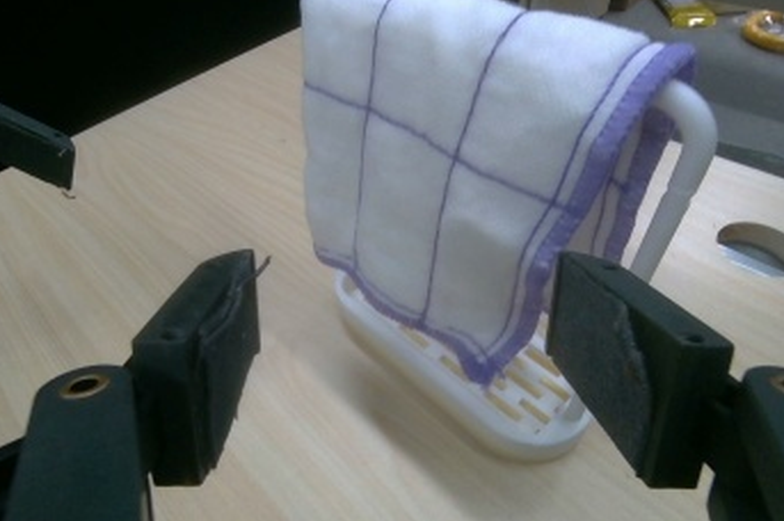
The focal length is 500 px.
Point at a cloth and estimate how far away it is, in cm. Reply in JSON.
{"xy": [446, 170], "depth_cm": 16.9}
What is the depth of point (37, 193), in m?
0.450
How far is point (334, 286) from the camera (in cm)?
34.2
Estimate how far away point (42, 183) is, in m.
0.459
